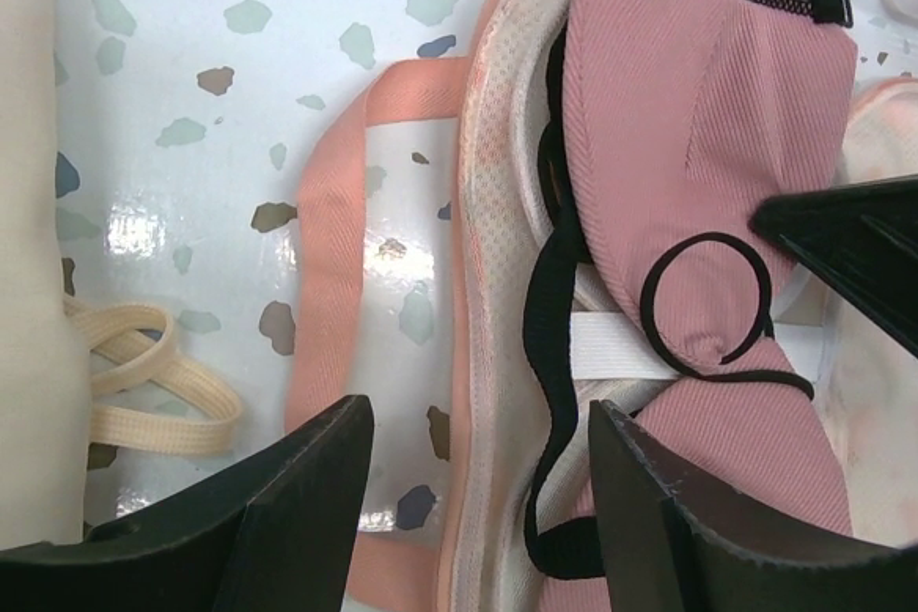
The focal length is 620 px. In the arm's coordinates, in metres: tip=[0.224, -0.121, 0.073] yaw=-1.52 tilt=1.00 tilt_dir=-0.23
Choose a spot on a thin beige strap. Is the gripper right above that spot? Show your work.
Thin beige strap: pixel (113, 337)
Going straight down, the gripper lands at: (413, 400)
Offset right in the image ≈ -0.086 m
Offset up in the image ≈ 0.018 m
Image right, in the arm's axes = (cos(yaw), sin(yaw)) = (cos(-1.52), sin(-1.52)) = (0.051, -0.999)
Image up, in the arm's axes = (-sin(yaw), cos(yaw)) = (0.999, 0.051)
Move = offset right × image right + offset up × image up = -0.086 × (0.051, -0.999) + 0.018 × (0.999, 0.051) = (0.014, 0.087) m
New position = tip + move = (0.224, -0.121) + (0.014, 0.087) = (0.238, -0.034) m
Distance to move = √(0.014² + 0.087²) = 0.088 m
Lined up (within 0.02 m)? 0.088 ≥ 0.02, so no
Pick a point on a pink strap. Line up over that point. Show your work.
Pink strap: pixel (393, 573)
Going straight down, the gripper lands at: (413, 400)
Offset right in the image ≈ -0.007 m
Offset up in the image ≈ -0.054 m
Image right, in the arm's axes = (cos(yaw), sin(yaw)) = (cos(-1.52), sin(-1.52)) = (0.051, -0.999)
Image up, in the arm's axes = (-sin(yaw), cos(yaw)) = (0.999, 0.051)
Move = offset right × image right + offset up × image up = -0.007 × (0.051, -0.999) + (-0.054) × (0.999, 0.051) = (-0.054, 0.004) m
New position = tip + move = (0.224, -0.121) + (-0.054, 0.004) = (0.170, -0.117) m
Distance to move = √((-0.054)² + 0.004²) = 0.054 m
Lined up to begin with (within 0.02 m)? 0.054 ≥ 0.02, so no
